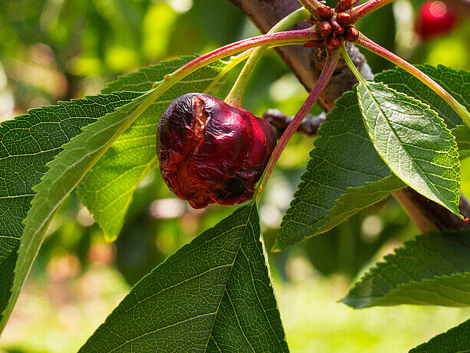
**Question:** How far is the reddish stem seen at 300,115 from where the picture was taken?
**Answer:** Approx. 0.177 meters

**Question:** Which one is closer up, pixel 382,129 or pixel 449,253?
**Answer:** Pixel 382,129

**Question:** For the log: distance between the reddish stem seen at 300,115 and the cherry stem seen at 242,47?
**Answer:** Approx. 0.015 meters

